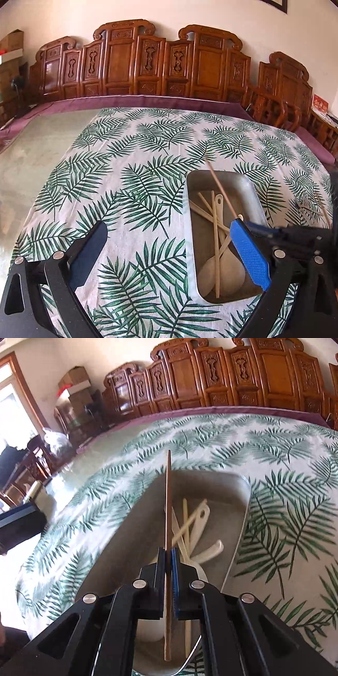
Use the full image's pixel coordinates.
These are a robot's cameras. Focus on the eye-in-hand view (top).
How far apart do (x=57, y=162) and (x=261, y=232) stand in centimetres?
45.0

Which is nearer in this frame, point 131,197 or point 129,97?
point 131,197

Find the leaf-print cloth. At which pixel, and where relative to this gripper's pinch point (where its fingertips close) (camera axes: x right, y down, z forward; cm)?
(128, 182), offset (-8.1, -1.5, 18.1)

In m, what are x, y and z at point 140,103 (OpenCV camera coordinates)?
(-0.183, -0.431, 0.974)

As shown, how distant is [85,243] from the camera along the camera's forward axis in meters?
0.08

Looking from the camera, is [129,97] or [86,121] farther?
[129,97]

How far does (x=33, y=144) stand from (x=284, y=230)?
67.7 centimetres

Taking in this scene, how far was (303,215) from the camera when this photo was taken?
26.8 centimetres

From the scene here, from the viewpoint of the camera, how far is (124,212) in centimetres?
25.8

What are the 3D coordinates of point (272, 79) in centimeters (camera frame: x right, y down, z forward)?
(91.0, -81.4, 103.7)

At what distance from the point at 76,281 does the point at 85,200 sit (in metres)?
0.23

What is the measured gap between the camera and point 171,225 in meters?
0.25

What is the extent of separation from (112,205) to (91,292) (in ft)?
0.51

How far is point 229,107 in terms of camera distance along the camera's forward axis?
1068 millimetres

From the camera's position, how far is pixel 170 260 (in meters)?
0.20

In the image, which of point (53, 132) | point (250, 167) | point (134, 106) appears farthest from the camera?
point (134, 106)

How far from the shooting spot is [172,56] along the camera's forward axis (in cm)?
101.9

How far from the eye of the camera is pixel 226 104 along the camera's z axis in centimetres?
111.2
